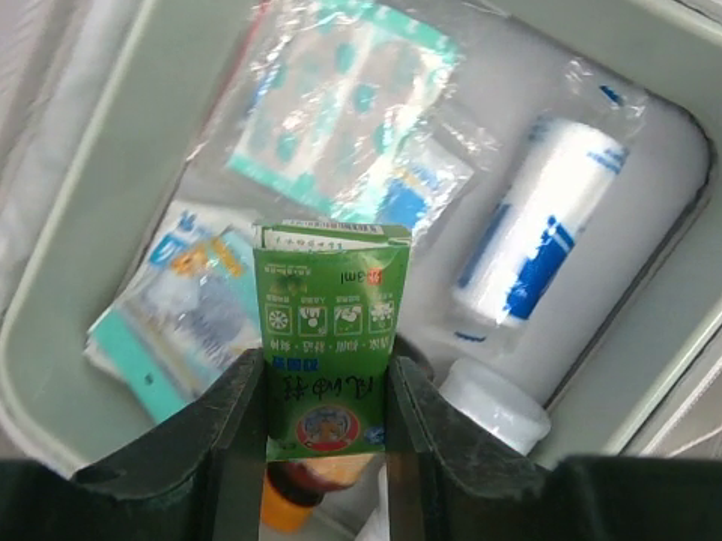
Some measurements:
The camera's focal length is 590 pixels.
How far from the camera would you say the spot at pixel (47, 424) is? 0.236 m
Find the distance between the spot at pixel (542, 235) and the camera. 0.225 m
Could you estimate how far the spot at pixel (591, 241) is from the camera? 0.252 m
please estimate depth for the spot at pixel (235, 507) 0.083 m
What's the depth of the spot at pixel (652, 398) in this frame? 0.185 m
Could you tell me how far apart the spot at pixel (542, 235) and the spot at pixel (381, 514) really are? 0.136 m
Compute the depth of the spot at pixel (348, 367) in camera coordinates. 0.132 m
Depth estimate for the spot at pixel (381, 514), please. 0.252 m
